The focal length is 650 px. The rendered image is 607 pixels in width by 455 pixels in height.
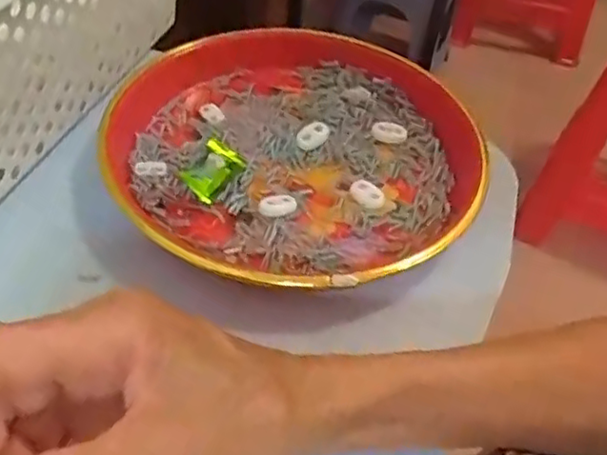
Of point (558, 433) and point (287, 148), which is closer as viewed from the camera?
point (558, 433)

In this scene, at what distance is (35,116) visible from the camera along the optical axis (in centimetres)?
36.5

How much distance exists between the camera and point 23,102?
13.66 inches

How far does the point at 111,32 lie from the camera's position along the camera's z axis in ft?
1.350

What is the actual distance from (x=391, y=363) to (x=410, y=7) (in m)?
2.099

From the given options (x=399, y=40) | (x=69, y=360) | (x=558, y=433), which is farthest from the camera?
(x=399, y=40)

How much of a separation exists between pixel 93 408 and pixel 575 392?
192mm

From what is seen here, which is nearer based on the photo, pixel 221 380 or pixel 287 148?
pixel 221 380

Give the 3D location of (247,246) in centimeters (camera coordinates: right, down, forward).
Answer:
(-3.0, 1.0, 34.8)

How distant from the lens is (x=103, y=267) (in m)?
0.340

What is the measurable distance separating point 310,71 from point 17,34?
20.3cm

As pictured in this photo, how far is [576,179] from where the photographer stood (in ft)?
4.636

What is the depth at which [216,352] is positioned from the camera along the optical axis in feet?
0.726

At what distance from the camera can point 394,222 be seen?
369mm

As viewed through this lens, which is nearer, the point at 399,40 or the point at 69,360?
the point at 69,360

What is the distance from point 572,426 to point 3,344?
22.1cm

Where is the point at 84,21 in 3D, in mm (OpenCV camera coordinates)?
(-127, -120, 376)

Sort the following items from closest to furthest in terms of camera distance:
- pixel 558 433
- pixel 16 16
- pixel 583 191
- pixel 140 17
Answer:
1. pixel 558 433
2. pixel 16 16
3. pixel 140 17
4. pixel 583 191

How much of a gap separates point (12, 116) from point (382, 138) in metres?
0.217

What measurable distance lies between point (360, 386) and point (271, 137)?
0.697 feet

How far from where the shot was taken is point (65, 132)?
1.290 ft

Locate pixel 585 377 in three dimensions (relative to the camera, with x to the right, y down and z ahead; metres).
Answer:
(0.117, 0.062, 0.270)

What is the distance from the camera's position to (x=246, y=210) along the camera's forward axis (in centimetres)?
36.5
